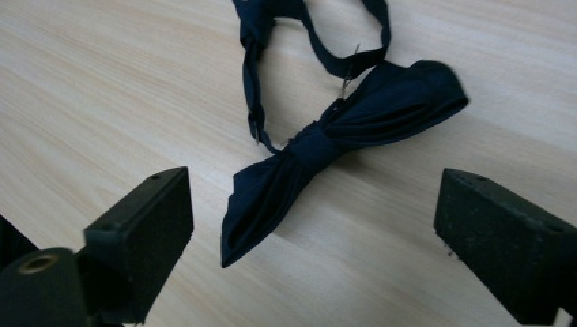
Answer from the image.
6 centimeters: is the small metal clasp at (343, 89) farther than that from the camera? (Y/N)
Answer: Y
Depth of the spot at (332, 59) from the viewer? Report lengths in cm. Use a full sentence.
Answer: The picture puts the spot at (332, 59) at a depth of 14.4 centimeters.
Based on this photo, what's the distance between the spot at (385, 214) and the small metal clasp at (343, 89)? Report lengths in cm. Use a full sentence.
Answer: A string stretched from the spot at (385, 214) to the small metal clasp at (343, 89) would measure 6.2 centimeters.
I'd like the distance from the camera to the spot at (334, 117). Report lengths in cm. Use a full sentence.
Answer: The spot at (334, 117) has a depth from the camera of 12.0 centimeters.
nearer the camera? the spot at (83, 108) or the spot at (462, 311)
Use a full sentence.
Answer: Between the spot at (83, 108) and the spot at (462, 311), the one more in the foreground is the spot at (462, 311).
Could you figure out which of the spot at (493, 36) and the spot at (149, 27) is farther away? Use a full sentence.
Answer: Of the spot at (493, 36) and the spot at (149, 27), the one farther from the camera is the spot at (149, 27).
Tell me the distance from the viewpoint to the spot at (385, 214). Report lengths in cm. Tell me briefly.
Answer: The depth of the spot at (385, 214) is 13.4 centimeters.
